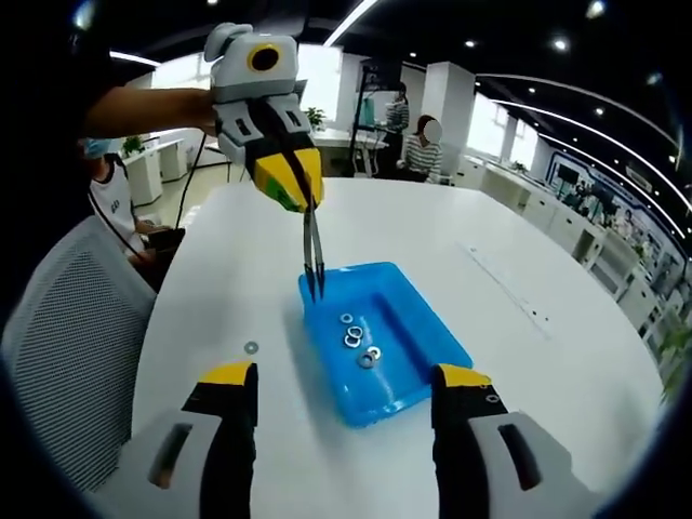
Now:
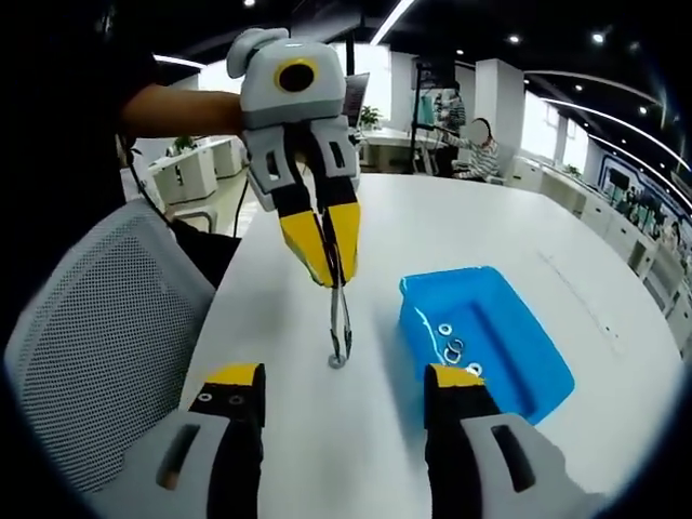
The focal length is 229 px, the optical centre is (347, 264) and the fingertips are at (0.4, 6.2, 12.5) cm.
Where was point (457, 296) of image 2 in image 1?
[357, 289]
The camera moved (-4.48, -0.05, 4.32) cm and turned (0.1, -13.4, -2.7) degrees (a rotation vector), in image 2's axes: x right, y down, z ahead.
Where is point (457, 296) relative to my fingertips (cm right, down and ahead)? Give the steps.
Same point in image 1: (357, 289)
Lens distortion: too large to triangulate
Depth by eye ≈ 23.5 cm
Right of the camera ≈ 12.4 cm
Down from the camera ≈ 3.7 cm
From the fingertips = (right, down, depth) - fingertips = (12.4, 3.7, 23.5) - (0.4, 6.2, 12.5) = (12.0, -2.5, 11.0) cm
Would the fingertips close on that exact spot? no
